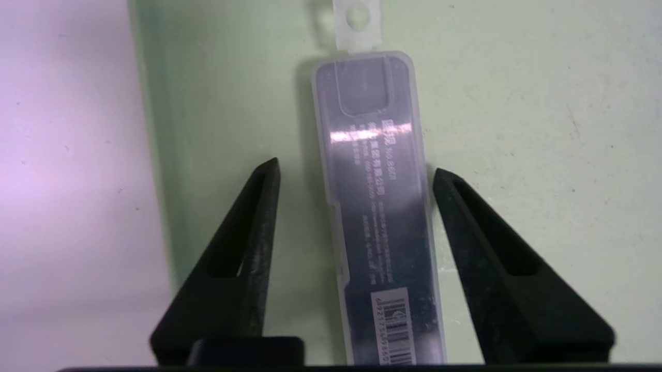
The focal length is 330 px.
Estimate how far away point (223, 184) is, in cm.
11.7
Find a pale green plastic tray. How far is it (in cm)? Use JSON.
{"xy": [542, 104], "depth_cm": 12.0}
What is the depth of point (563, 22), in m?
0.117
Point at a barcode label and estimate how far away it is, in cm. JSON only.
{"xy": [394, 328], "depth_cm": 11.8}
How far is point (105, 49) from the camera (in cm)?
11.2
